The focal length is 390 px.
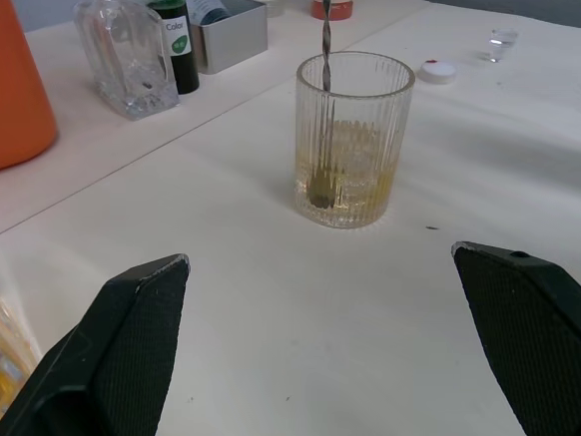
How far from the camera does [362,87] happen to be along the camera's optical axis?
250 millimetres

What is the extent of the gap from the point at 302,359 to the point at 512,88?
389 millimetres

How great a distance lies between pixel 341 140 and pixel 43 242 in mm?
212

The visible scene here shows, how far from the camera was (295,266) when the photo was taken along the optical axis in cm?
24.4

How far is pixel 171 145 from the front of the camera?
353 millimetres

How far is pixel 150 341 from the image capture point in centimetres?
7.3

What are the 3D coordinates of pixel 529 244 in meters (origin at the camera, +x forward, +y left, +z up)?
(0.254, -0.155, -0.017)

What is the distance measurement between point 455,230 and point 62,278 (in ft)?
0.842

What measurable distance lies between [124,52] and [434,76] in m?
0.315

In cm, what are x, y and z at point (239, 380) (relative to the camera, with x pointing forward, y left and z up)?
(19.0, 2.5, -7.9)

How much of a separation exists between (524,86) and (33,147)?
1.606 ft

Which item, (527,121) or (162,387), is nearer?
(162,387)

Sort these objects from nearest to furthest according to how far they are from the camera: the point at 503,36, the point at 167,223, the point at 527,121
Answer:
the point at 167,223 → the point at 527,121 → the point at 503,36

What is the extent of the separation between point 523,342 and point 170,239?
22.8 cm

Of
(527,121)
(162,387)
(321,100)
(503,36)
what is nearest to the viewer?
(162,387)

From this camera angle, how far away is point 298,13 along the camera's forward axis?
0.624 meters

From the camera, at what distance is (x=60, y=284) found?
0.781 feet

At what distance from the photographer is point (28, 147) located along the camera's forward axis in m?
0.322

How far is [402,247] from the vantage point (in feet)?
0.834

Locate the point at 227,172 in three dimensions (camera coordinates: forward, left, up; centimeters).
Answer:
(32.1, 5.2, 3.7)

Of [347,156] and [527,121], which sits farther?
[527,121]

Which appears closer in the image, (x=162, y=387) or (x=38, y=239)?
(x=162, y=387)

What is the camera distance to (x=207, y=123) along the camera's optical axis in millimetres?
381
